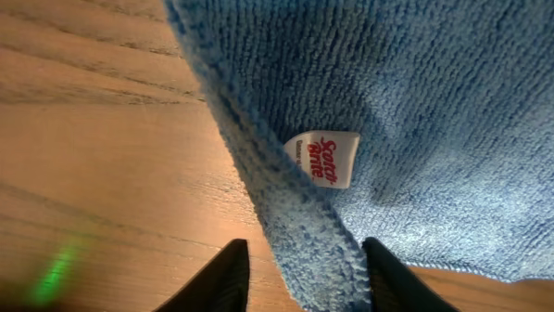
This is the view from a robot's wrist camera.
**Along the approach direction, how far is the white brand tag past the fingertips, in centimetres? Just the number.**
0.8

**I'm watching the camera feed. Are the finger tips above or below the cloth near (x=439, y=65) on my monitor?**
below

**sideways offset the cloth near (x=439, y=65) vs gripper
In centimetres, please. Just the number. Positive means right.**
3.5

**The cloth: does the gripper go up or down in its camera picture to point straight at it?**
up

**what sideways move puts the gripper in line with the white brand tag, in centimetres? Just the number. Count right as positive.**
0.8

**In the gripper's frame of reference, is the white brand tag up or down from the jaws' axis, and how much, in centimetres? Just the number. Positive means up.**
3.2

